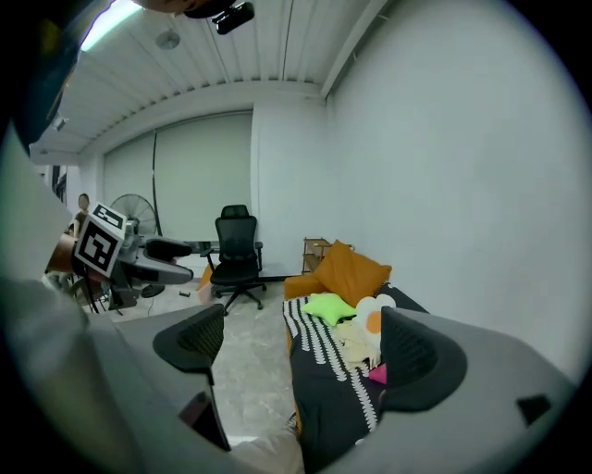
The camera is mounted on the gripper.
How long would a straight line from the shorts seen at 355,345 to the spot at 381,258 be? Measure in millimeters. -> About 676 mm.
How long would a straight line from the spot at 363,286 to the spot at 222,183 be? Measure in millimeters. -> About 2209 mm.
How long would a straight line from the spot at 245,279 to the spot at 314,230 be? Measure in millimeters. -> About 1211 mm.
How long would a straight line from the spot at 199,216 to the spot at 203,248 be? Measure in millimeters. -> About 562 mm.
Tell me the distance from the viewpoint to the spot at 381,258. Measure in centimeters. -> About 102.5 cm.
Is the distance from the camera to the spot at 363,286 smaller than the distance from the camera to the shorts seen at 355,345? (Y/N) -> N.
